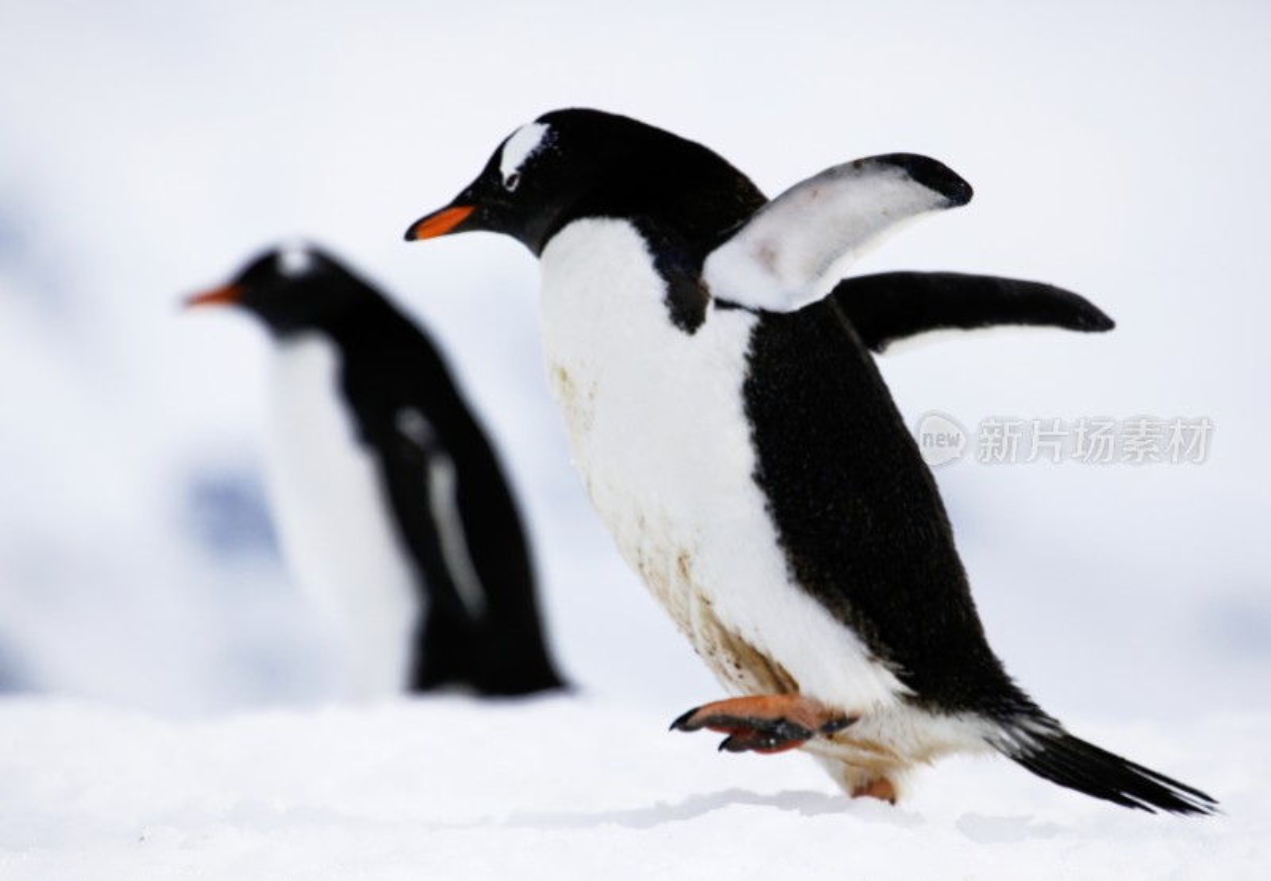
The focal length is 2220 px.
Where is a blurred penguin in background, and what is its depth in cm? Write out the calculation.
Location: (388, 489)
Opposite edges: (280, 248), (483, 692)
Apparent size = √((483 - 280)² + (692 - 248)²) = 488 px
Actual size ≈ 61.3 cm
Distance from the camera = focal length × actual size / apparent size = 2220 × 61.3 / 488 = 278.9 cm
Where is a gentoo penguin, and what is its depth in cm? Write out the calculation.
Location: (769, 446)
Opposite edges: (566, 110), (1093, 796)
Apparent size = √((1093 - 566)² + (796 - 110)²) = 865 px
Actual size ≈ 54.5 cm
Distance from the camera = focal length × actual size / apparent size = 2220 × 54.5 / 865 = 139.9 cm
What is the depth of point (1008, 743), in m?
1.417
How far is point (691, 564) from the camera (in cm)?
140.0
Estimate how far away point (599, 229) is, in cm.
144.1
